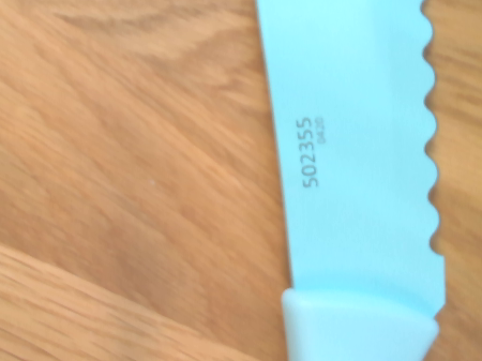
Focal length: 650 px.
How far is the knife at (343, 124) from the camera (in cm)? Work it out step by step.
True size ~ 3.4 cm
Opposite edges: (276, 131), (432, 116)
Apparent size = sqrt((432 - 276)**2 + (131 - 116)**2) = 157 px
Depth = focal length * true size / apparent size = 650 * 3.4 / 157 = 14.1 cm
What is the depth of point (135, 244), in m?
0.14
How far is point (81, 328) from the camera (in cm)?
14.3
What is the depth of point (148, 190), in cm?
14.2
